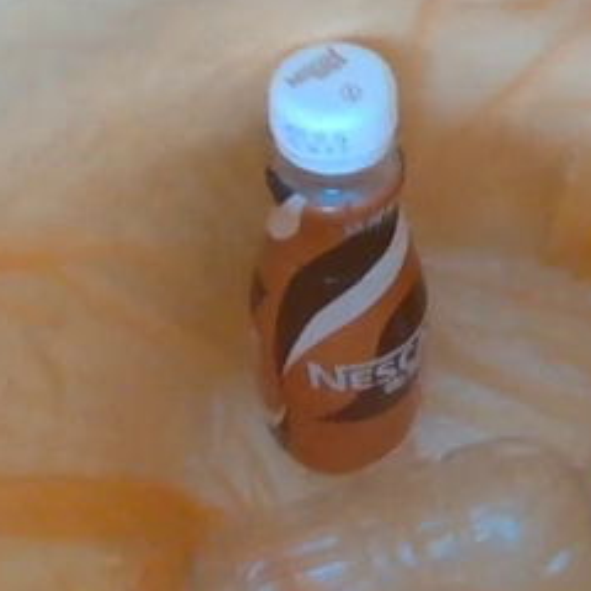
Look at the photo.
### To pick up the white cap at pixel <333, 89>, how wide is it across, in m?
About 0.031 m.

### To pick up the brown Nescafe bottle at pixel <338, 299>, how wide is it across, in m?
About 0.043 m.

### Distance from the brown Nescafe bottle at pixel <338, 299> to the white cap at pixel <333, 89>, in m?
About 0.062 m.

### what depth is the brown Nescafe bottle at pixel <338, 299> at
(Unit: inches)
About 10.5 in.

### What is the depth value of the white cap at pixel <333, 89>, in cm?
About 22.9 cm.

